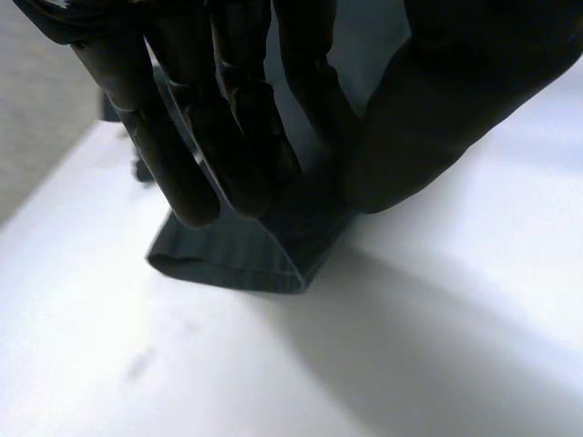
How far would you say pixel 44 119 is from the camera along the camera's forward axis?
0.656m

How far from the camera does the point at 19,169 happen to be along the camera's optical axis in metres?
0.672

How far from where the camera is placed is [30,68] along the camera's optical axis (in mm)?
608

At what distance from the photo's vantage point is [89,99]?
0.687 metres

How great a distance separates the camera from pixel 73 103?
0.672 metres

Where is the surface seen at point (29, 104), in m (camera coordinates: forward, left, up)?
(0.631, 0.468, 0.209)

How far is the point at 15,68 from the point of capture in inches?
23.49

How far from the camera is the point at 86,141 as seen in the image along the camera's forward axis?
69.1 cm

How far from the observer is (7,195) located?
0.676m

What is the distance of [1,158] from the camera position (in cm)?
64.3
